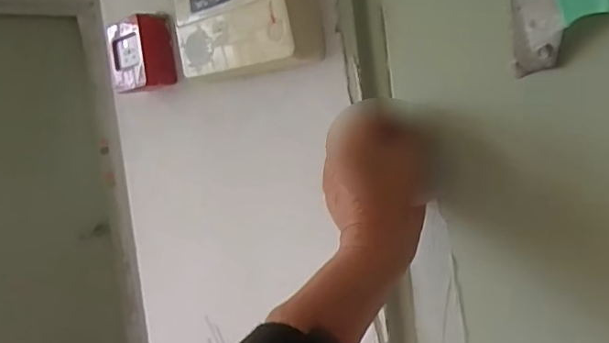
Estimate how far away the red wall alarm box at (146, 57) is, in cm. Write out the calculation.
Endpoints: (136, 13), (147, 88)
Real size ~ 9.2 cm
Size in pixels = sqrt((147 - 136)**2 + (88 - 13)**2) = 76 px
Focal length ~ 530 px
Distance from the camera = focal length * real size / size in pixels = 530 * 9.2 / 76 = 64.2 cm
